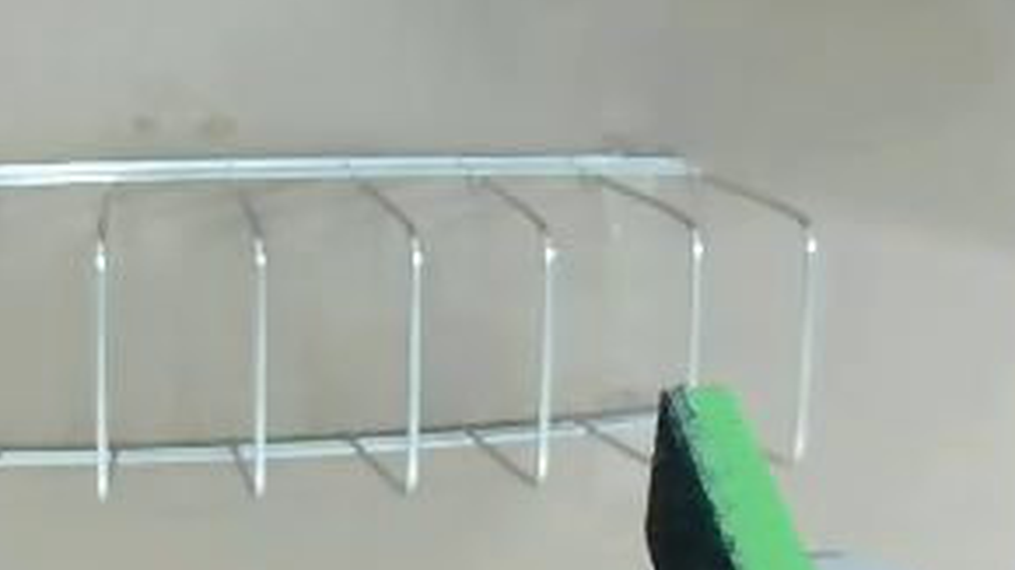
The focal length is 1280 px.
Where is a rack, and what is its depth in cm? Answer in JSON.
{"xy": [666, 194], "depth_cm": 41.3}
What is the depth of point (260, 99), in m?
0.40
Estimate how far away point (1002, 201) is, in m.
0.43
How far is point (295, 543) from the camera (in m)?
0.40
